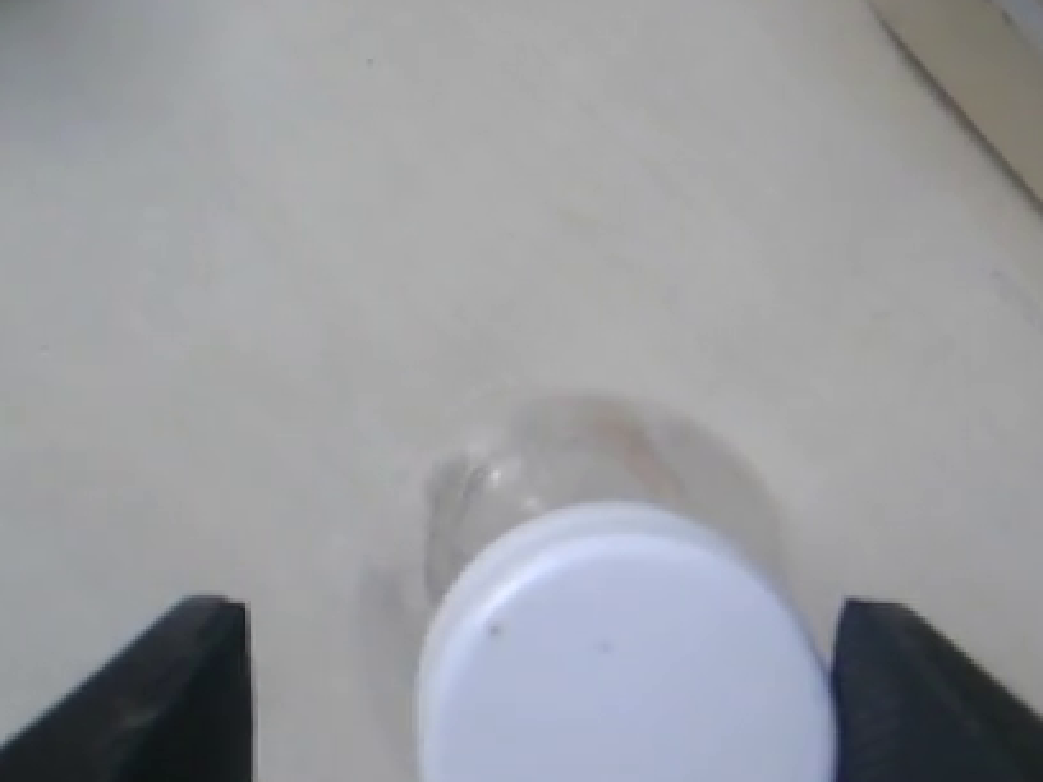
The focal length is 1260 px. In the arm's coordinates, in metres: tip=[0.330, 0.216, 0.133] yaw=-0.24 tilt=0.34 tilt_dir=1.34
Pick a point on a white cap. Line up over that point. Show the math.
White cap: at (627, 760)
Where the gripper would land: (548, 687)
Error right in the image ≈ 0.007 m
Error up in the image ≈ -0.004 m
Image right, in the arm's axes = (cos(yaw), sin(yaw)) = (cos(-0.24), sin(-0.24)) = (0.971, -0.238)
Image up, in the arm's axes = (-sin(yaw), cos(yaw)) = (0.238, 0.971)
Move = error right · image right + error up · image up = 0.007 · (0.971, -0.238) + (-0.004) · (0.238, 0.971) = (0.006, -0.006) m
Target = tip + move = (0.330, 0.216) + (0.006, -0.006) = (0.336, 0.210) m
Length of the move = √(0.006² + (-0.006)²) = 0.008 m
Already lined up (within 0.02 m)? 0.008 < 0.02, so yes
